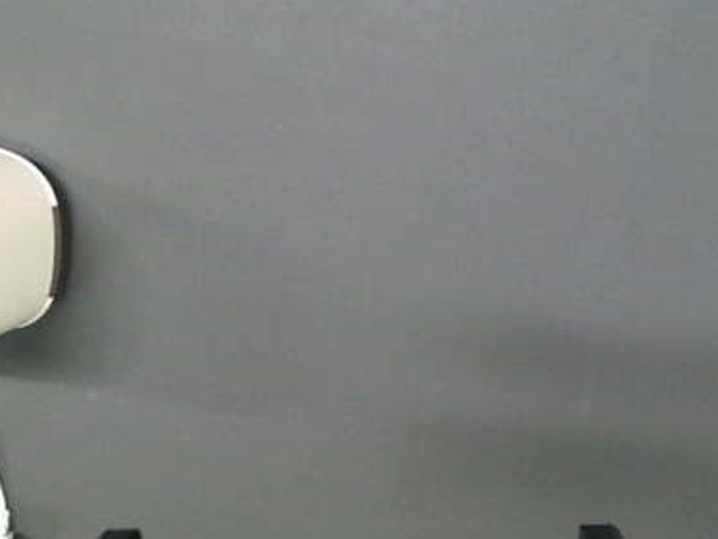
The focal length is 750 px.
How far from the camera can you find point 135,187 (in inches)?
22.08

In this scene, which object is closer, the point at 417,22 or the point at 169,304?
the point at 417,22

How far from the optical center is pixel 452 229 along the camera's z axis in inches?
20.75

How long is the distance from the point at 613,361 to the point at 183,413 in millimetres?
332

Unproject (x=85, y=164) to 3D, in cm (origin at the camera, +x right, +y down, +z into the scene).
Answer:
(-20.0, -7.7, 56.4)

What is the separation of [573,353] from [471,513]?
5.94 inches

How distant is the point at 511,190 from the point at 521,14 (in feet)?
0.38

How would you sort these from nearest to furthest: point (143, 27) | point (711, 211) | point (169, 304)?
point (711, 211) < point (143, 27) < point (169, 304)

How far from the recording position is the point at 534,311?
0.53m

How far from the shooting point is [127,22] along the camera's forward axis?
53.7 centimetres

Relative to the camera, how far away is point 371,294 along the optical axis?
547 mm

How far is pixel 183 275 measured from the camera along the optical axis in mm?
569

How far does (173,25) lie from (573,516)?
0.47m

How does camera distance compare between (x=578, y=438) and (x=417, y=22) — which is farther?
(x=578, y=438)

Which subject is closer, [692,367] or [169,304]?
[692,367]

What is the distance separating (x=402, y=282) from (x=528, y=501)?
0.20 m

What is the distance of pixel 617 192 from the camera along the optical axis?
502mm

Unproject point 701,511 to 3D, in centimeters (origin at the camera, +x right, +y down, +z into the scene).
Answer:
(25.9, 18.3, 53.7)

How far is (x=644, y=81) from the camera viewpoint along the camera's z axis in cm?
48.5

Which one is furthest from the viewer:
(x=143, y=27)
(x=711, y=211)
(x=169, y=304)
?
(x=169, y=304)

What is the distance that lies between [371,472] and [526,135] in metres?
0.28

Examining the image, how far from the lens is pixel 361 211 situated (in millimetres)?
536

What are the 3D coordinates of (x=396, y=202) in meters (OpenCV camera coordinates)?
(0.027, -0.047, 0.530)
